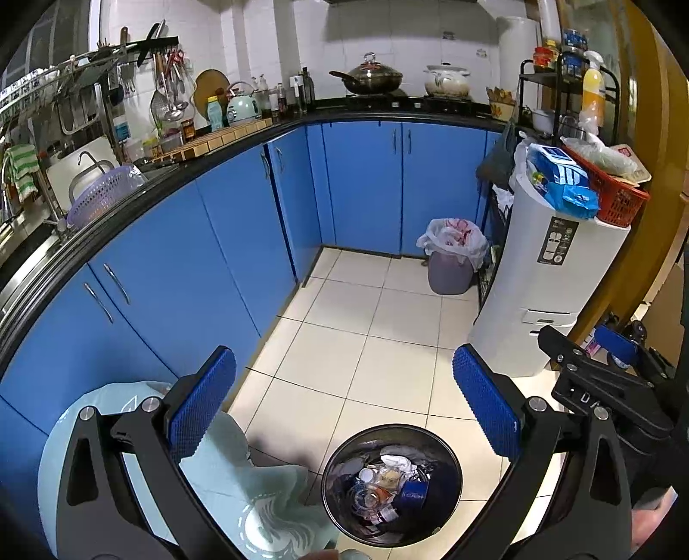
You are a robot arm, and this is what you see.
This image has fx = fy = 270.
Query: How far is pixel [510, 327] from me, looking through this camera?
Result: Around 705 mm
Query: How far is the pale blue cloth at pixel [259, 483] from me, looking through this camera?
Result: Around 247 mm
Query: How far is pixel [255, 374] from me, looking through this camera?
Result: Around 982 mm
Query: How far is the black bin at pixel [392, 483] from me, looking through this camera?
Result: Around 441 mm
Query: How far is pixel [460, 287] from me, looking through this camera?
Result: Around 1187 mm
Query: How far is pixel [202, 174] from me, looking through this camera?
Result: Around 626 mm
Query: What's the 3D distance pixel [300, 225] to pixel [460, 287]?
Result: Around 823 mm
